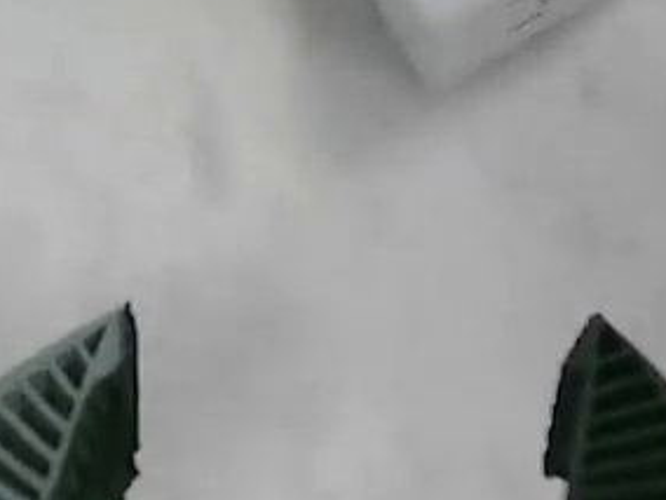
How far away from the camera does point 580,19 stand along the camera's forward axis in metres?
0.206

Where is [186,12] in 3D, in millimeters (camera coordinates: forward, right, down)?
(218, -31, -50)

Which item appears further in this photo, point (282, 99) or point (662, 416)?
point (282, 99)

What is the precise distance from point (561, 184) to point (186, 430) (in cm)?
8.4

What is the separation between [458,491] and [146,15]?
0.370 feet

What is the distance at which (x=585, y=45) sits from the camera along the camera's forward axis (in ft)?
0.673

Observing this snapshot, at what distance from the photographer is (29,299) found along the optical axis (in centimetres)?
21.4

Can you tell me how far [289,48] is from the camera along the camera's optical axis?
21.4 cm

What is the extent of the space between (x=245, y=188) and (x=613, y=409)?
4.30 inches

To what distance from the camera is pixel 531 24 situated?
20.3 cm

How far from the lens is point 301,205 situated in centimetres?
20.9

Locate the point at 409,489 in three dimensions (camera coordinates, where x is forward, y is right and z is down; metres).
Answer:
(0.198, 0.013, 0.043)

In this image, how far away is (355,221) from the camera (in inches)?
8.16

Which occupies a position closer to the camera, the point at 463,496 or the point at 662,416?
the point at 662,416

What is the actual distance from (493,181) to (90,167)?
8.2 centimetres

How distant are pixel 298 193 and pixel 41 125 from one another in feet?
0.192

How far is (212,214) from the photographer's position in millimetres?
212

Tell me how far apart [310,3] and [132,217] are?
5.7 cm

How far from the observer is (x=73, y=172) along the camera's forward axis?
0.713ft

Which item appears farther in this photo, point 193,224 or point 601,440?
point 193,224

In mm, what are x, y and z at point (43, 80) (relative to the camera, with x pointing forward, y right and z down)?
(221, -62, -36)
